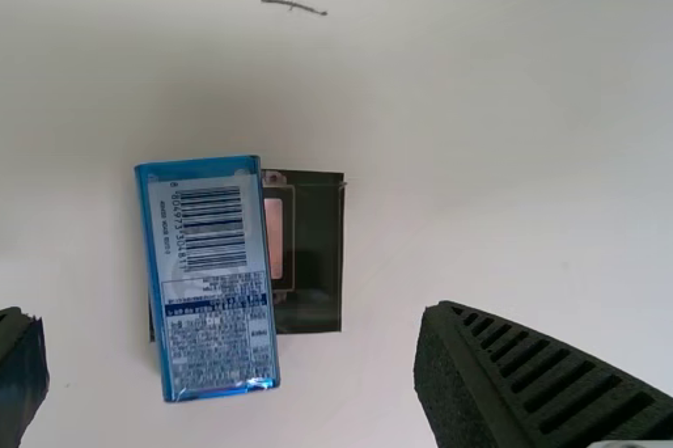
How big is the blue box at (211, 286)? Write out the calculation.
Actual size ≈ 7.5 cm
Endpoints: (196, 160), (224, 395)
Apparent size = √((224 − 196)² + (395 − 160)²) = 237 px
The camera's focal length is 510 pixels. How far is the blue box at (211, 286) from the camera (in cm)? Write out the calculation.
Depth = focal length × actual size / apparent size = 510 × 7.5 / 237 = 16.1 cm
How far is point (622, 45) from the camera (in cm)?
19.6
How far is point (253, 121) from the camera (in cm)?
17.6
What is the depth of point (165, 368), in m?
0.162
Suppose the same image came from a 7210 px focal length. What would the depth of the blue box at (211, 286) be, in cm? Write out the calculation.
Depth = focal length × actual size / apparent size = 7210 × 7.5 / 237 = 228.2 cm
